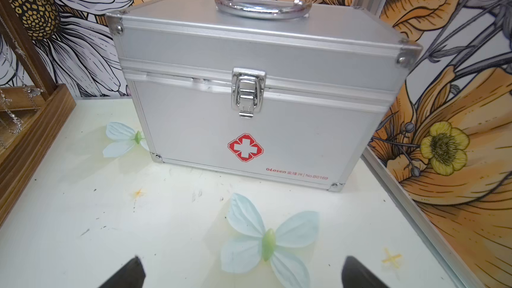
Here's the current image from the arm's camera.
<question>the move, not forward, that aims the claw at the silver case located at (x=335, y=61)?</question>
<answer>Right: 7.3cm, up: 7.6cm</answer>
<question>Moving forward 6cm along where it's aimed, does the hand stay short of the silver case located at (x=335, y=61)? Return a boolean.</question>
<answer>True</answer>
